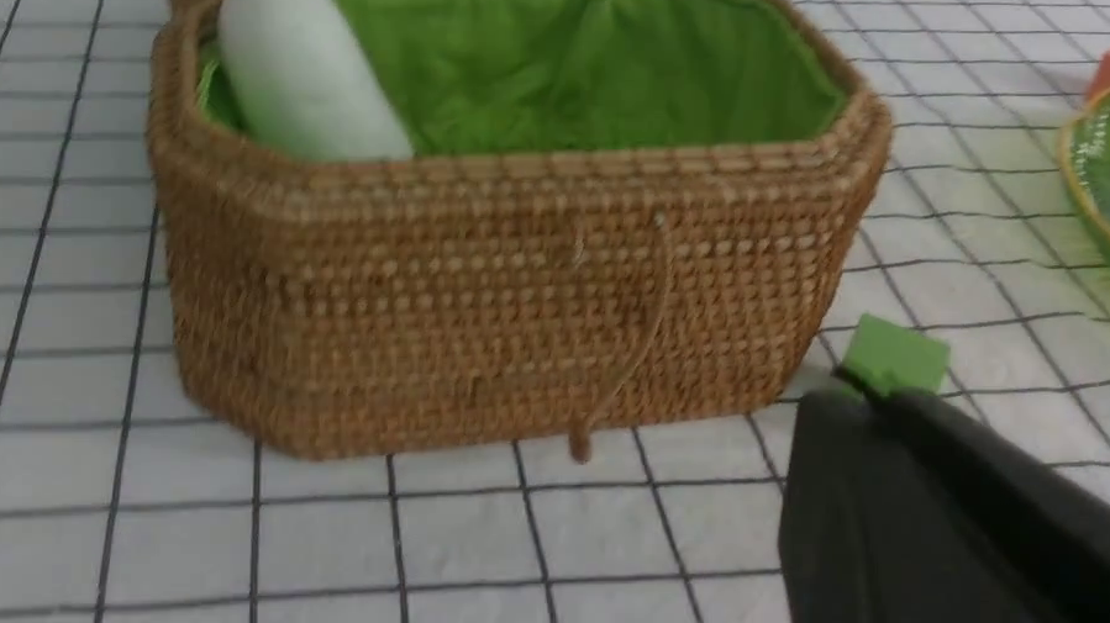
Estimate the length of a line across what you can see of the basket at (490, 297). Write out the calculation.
Actual size ~ 24.5 cm
Edges: (162, 212), (862, 212)
Size in the image = 862 - 162 = 700 px
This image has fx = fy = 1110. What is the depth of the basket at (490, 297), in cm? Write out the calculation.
Distance from the camera = focal length * actual size / size in the image = 1110 * 24.5 / 700 = 38.9 cm
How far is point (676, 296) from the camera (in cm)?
39.7
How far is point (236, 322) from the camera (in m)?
0.389
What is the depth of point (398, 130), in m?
0.428
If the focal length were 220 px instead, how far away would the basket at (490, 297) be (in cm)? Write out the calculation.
Distance from the camera = focal length * actual size / size in the image = 220 * 24.5 / 700 = 7.7 cm
